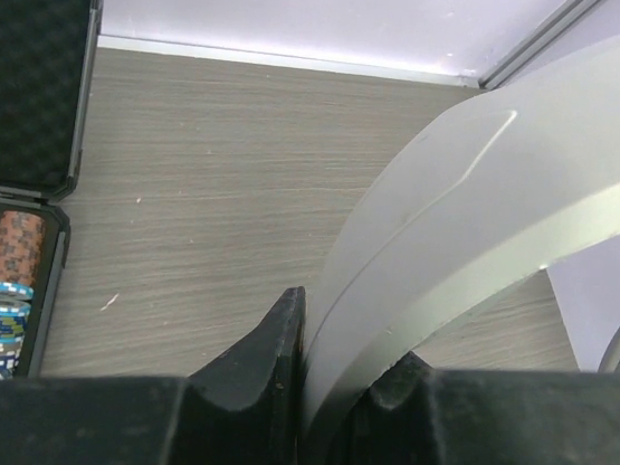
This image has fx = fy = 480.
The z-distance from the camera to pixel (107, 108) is 23.4 inches.
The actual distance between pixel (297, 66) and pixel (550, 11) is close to 16.6 inches.
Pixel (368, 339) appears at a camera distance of 2.9 inches.
